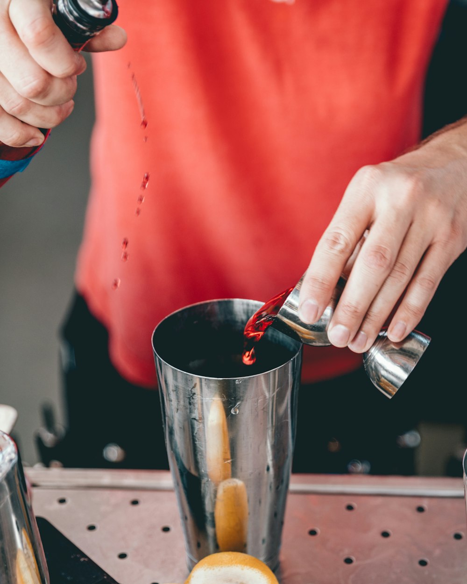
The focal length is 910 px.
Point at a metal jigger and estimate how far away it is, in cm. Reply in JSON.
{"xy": [377, 357], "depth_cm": 57.0}
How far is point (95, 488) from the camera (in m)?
0.68
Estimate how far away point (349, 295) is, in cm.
56.3
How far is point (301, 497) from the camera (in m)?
0.68
